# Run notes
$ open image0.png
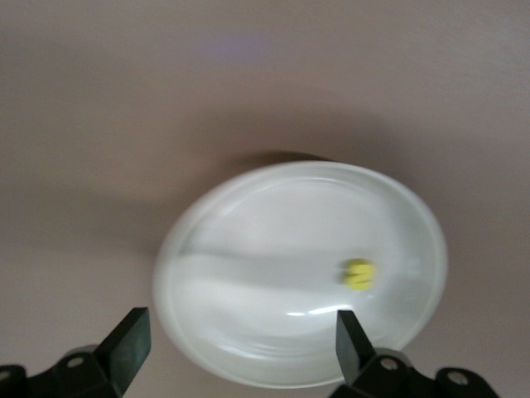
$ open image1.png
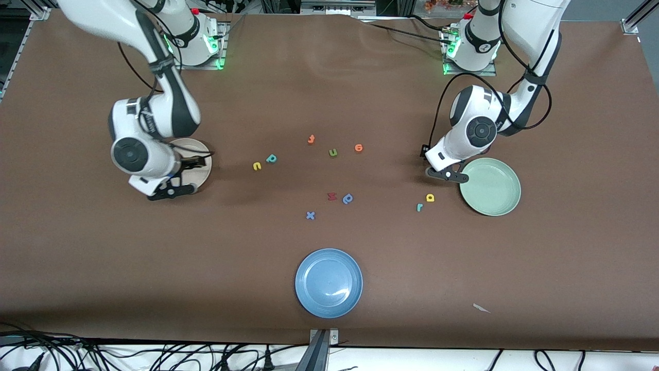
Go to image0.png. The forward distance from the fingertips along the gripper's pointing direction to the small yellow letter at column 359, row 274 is 0.074 m.
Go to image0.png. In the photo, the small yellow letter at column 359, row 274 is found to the right of the gripper.
